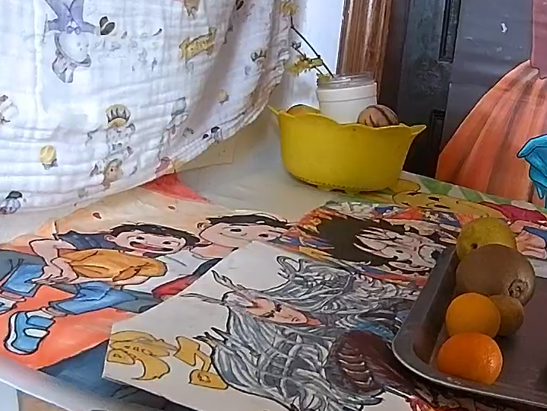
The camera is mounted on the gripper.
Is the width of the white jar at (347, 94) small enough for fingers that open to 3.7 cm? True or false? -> False
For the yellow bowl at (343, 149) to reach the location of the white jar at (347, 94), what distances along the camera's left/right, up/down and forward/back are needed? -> Right 0.7 cm, up 7.5 cm, forward 0.6 cm
